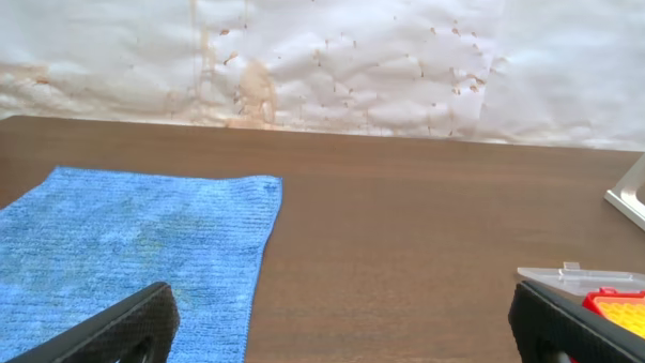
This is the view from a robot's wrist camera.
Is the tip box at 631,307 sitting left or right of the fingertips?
Right!
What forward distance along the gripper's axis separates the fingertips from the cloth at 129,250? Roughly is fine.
That'd be 18cm.
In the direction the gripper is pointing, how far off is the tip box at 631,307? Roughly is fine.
12cm.
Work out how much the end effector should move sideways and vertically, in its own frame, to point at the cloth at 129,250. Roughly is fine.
Shift 21cm to the left and 14cm down.
